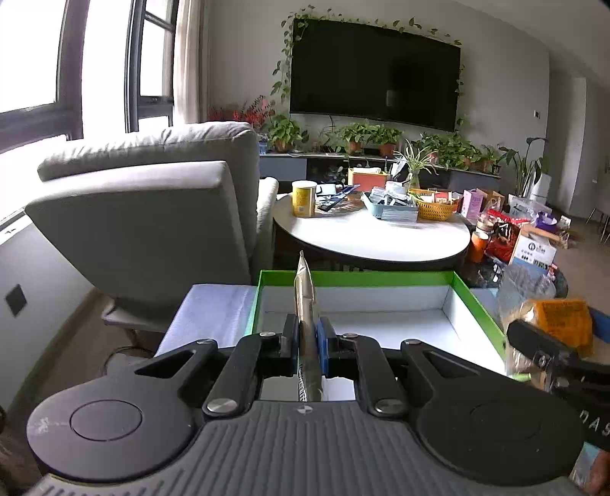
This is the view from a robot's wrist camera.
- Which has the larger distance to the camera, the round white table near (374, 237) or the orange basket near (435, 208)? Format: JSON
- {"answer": "orange basket"}
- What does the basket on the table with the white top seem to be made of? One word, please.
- Wicker
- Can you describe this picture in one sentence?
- A black gripper holds a thin, shiny, pointed item upright in front of an open green-edged white box, in a living room with a grey armchair, a cluttered round table, potted plants and a wall-mounted TV.
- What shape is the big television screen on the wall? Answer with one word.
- Rectangular
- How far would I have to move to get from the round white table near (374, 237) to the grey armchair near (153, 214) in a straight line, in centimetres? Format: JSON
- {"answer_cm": 63.3}
